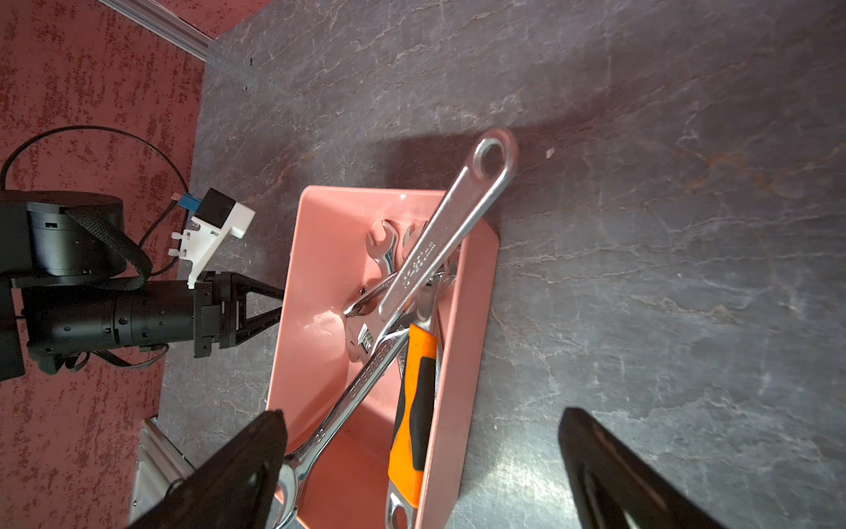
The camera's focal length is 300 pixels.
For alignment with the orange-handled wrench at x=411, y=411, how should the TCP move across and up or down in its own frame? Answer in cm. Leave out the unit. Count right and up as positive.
-0.5, -8.8
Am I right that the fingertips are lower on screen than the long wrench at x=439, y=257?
yes
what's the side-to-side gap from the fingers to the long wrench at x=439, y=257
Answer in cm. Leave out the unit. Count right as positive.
+1.2
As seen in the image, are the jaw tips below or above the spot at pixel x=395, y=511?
above
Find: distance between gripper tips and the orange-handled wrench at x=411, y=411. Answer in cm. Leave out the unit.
11.5
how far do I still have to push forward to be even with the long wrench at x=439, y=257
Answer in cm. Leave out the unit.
10.0
